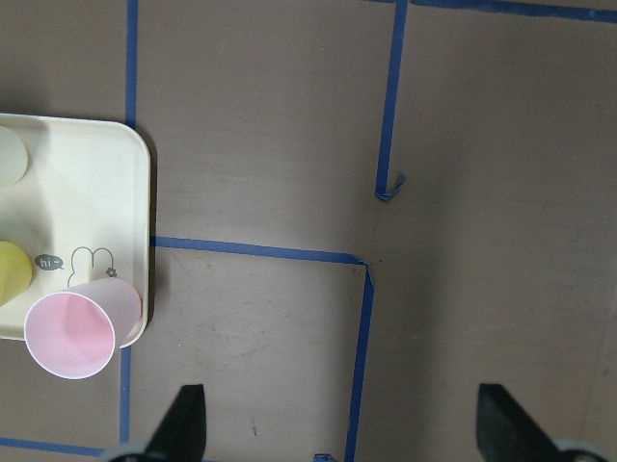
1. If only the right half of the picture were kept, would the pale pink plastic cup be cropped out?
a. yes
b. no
a.
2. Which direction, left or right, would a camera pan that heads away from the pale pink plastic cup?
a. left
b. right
b.
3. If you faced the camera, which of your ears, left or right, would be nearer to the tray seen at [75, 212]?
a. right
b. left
a.
